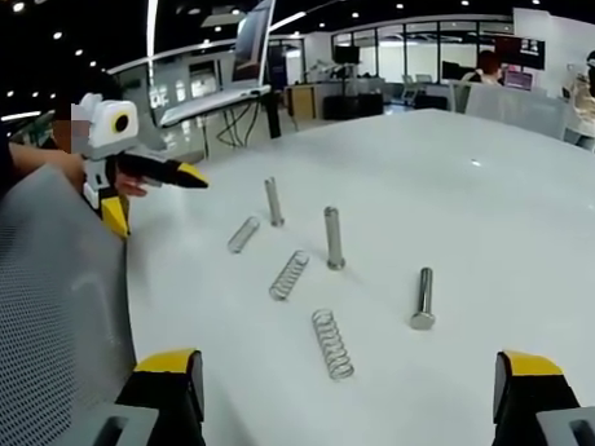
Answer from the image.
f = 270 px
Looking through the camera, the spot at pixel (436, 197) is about 34.3 centimeters away.
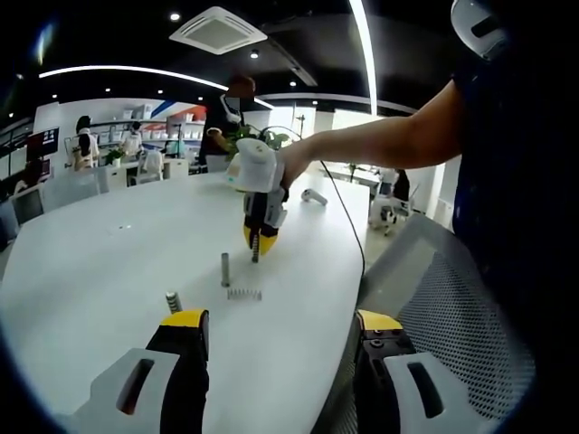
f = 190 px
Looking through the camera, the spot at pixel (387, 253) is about 32.8 centimeters away.
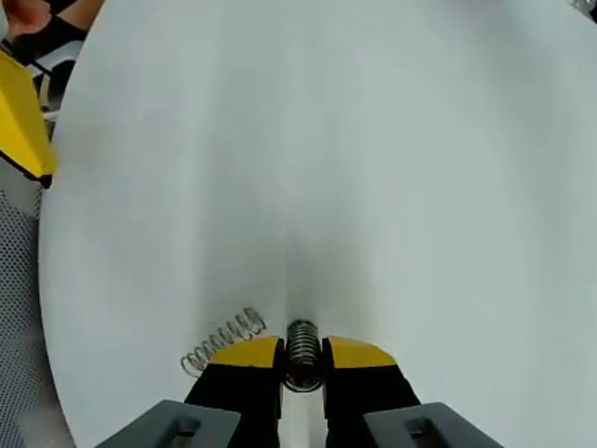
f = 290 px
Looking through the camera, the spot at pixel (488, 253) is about 15.1 centimeters away.
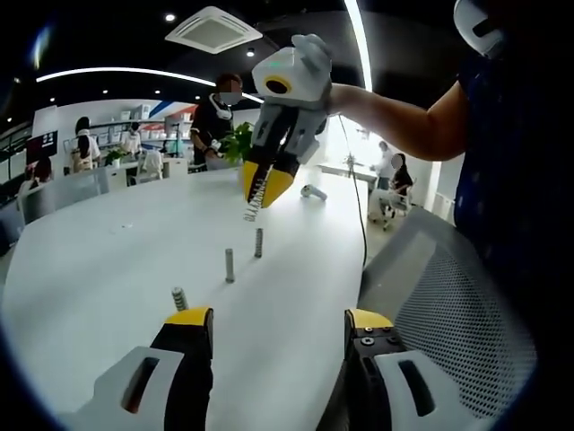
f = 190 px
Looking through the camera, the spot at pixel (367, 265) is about 37.5 centimeters away.
